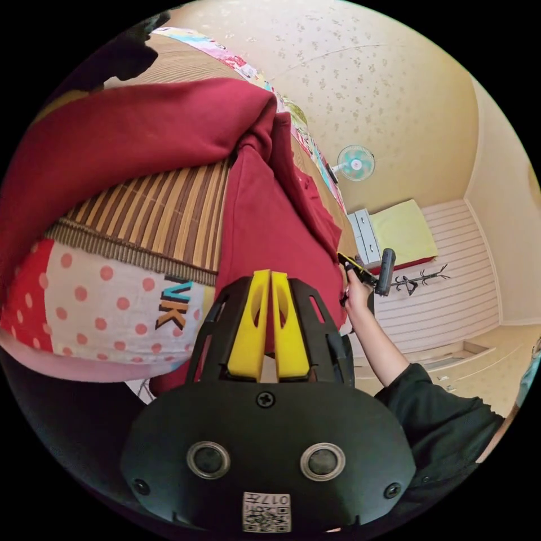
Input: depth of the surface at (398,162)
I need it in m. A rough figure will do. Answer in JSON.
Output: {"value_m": 2.31}
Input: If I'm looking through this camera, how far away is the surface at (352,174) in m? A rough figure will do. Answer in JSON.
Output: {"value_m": 2.31}
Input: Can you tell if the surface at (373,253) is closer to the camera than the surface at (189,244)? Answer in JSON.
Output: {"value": false}
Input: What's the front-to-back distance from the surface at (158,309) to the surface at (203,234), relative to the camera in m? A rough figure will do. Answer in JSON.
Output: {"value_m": 0.07}
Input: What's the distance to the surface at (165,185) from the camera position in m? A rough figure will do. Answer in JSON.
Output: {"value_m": 0.20}
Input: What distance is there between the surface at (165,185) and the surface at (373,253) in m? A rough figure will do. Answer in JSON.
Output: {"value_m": 4.33}
